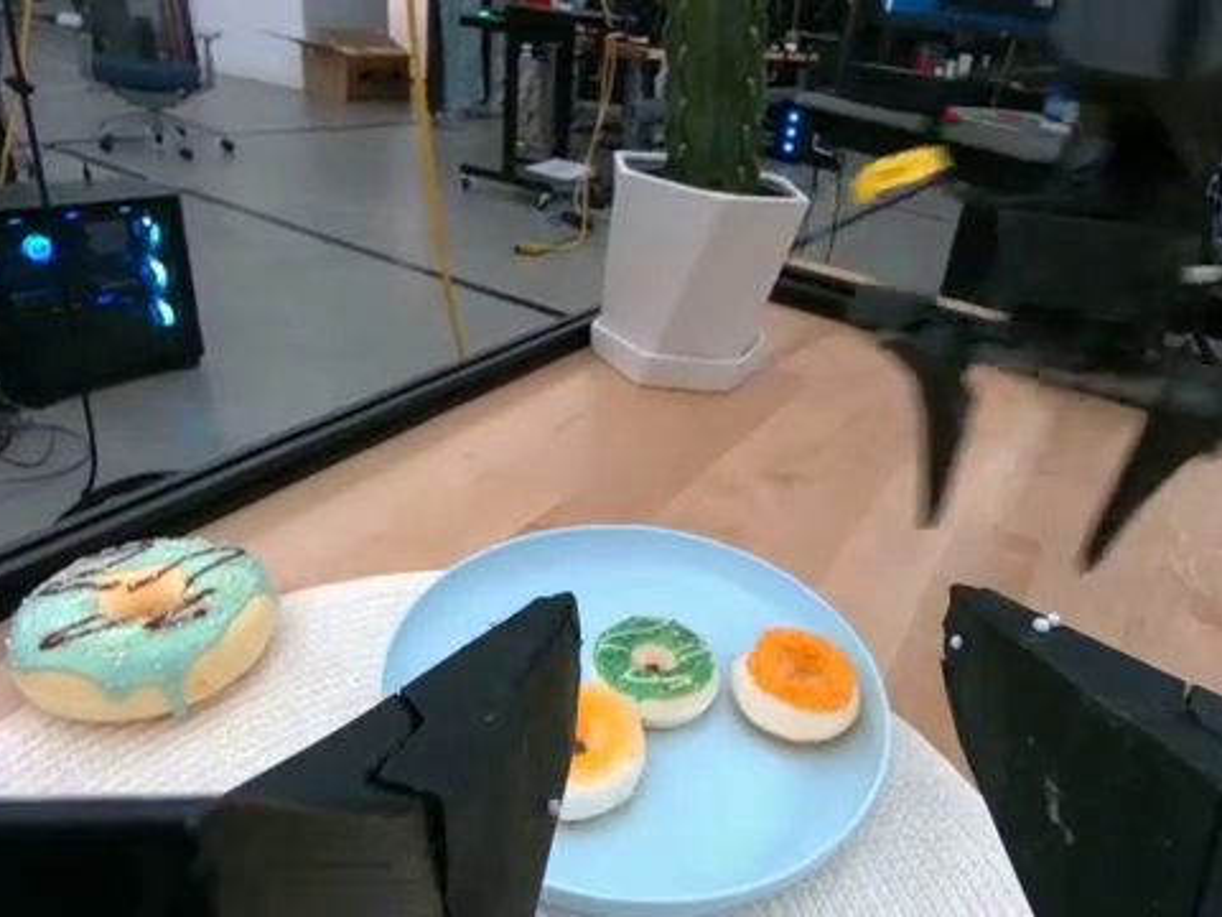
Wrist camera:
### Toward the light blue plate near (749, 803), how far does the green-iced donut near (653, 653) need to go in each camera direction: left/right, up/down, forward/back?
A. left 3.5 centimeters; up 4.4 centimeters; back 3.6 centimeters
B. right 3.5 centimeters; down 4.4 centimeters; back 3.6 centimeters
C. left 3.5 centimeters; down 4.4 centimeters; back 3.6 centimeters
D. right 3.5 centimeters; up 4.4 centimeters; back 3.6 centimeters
B

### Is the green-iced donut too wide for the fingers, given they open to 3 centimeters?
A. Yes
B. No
A

